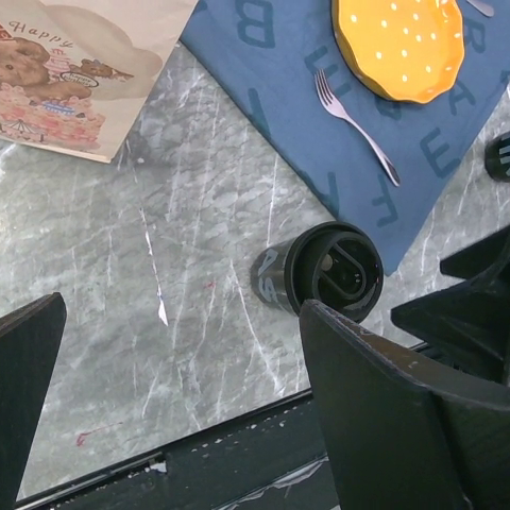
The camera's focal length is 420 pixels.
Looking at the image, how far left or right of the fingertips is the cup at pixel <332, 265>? 111 mm right
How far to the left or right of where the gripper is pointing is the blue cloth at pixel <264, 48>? 70 mm right
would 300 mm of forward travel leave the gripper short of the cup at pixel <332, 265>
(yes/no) no
